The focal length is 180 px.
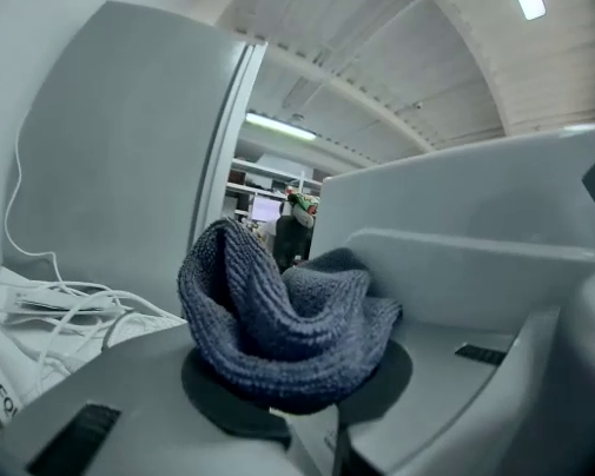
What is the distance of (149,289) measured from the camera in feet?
1.121

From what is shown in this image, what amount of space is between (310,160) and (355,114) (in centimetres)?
151.3

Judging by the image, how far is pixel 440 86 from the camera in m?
1.381

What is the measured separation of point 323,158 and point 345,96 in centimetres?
202.3

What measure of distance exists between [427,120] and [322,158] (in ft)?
7.660

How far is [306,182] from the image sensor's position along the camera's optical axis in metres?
3.456

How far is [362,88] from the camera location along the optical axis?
1.842 m

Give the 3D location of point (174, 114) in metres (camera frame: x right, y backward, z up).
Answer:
(-0.282, -0.293, 0.272)

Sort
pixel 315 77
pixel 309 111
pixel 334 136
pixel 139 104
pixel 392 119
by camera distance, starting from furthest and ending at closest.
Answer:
pixel 334 136, pixel 309 111, pixel 392 119, pixel 315 77, pixel 139 104

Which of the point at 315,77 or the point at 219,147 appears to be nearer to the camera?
the point at 219,147

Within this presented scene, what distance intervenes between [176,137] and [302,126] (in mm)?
3505

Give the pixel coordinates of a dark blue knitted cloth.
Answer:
(277, 319)

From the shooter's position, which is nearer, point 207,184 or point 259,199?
point 207,184

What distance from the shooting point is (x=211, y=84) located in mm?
316

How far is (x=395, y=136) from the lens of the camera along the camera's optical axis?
9.221ft

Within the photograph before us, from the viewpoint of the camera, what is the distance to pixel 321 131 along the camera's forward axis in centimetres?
322.8

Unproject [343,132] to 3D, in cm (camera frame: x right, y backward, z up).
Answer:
(94.5, -311.4, 209.5)

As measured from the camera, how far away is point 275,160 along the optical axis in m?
3.889
